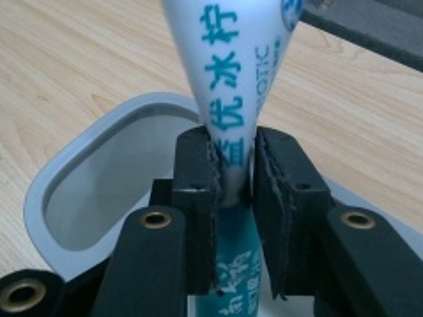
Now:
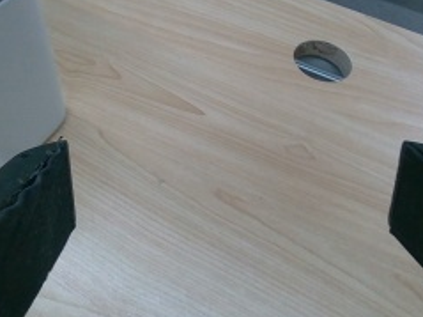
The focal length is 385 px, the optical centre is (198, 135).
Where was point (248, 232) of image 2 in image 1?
out of view
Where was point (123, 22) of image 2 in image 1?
[389, 197]
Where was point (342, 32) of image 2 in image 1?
out of view
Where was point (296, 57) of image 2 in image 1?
out of view
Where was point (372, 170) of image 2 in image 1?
out of view
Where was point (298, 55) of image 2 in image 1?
out of view
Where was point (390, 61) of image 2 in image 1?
out of view
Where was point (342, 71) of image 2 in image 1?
out of view
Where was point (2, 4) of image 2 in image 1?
out of view
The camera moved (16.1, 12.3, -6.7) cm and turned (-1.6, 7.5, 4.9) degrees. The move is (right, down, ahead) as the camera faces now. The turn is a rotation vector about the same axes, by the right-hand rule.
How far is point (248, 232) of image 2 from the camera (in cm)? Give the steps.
Same point in image 1: out of view, so can't triangulate
Estimated depth ≈ 23.3 cm
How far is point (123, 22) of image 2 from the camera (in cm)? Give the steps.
Same point in image 1: (389, 197)
Lens distortion: small
With the camera's turn undone = (389, 197) rotated by (1.6, -7.5, -4.9) degrees = (333, 169)
Disparity in x = 333 - 123 = 210 px
Pixels from centre = 333 - 198 = 135 px
Depth = (focal length · move right - pixels from centre · move ahead) / disparity = (385 · 16.1 - 135 · (-6.7)) / 210 = (6198.5 - (-904.5)) / 210 = 7103 / 210 = 33.8 cm
